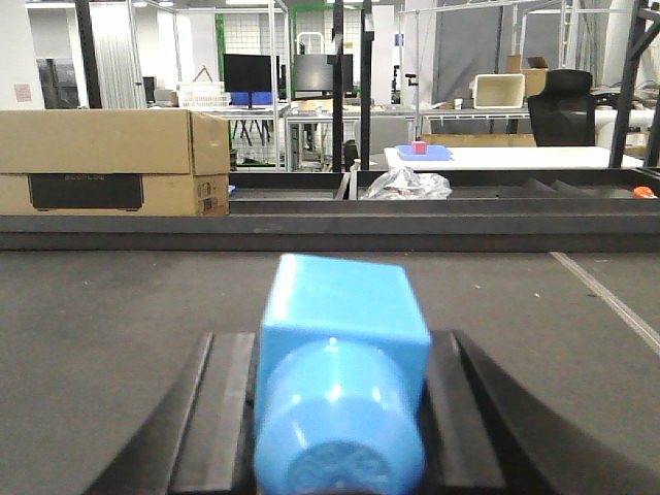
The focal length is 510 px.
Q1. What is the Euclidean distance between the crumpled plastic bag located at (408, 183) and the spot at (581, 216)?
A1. Around 0.794 meters, point to point.

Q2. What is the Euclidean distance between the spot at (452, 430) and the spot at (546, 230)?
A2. Around 0.995 meters, point to point.

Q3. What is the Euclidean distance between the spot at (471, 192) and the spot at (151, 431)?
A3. Around 1.875 meters, point to point.

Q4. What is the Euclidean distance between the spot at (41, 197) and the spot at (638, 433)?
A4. Around 1.098 meters, point to point.

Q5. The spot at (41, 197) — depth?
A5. It's about 1.069 meters away.

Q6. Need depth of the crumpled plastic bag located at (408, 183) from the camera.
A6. Roughly 1.731 meters from the viewpoint.

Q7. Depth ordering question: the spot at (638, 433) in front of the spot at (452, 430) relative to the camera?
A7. no

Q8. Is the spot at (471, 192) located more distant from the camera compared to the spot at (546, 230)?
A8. yes

